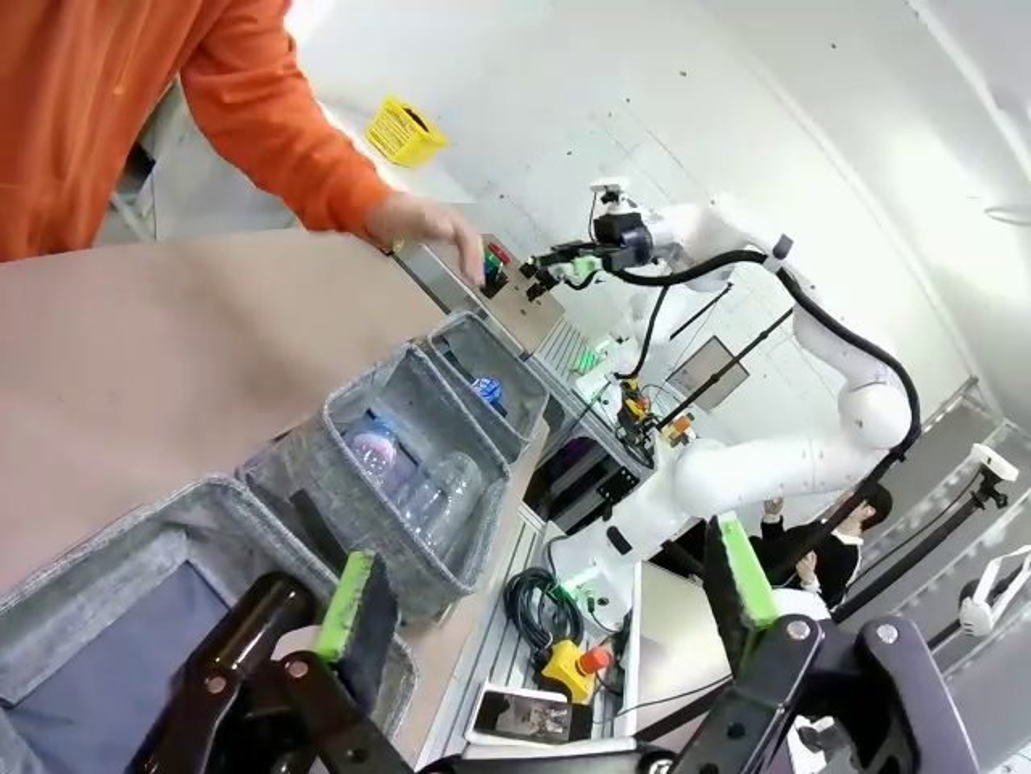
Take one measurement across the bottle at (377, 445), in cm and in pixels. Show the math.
Real size ~ 5.5 cm
Edges: (361, 429), (393, 461)
Size in pixels = sqrt((393 - 361)**2 + (461 - 429)**2) = 45 px
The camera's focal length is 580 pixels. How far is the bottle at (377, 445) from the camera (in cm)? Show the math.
Distance = focal length * real size / size in pixels = 580 * 5.5 / 45 = 70.9 cm
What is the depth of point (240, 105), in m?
0.550
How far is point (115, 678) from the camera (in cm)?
28.2
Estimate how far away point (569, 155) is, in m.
3.272
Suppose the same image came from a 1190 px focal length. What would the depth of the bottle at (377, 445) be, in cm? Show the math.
Distance = focal length * real size / size in pixels = 1190 * 5.5 / 45 = 145.4 cm
